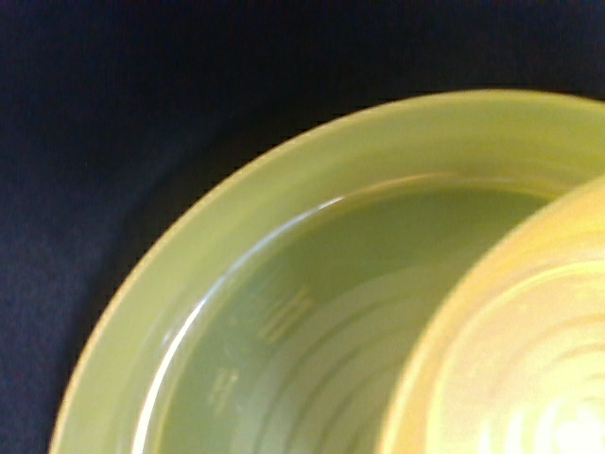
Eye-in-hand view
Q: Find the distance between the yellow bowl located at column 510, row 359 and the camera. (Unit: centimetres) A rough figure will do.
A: 14cm, roughly.
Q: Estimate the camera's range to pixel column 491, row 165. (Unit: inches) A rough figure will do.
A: Estimated at 5in.
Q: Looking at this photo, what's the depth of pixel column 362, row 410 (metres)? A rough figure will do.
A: The camera is 0.14m from pixel column 362, row 410.
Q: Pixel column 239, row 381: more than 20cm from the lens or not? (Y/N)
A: N
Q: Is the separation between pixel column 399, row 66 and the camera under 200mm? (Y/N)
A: Y
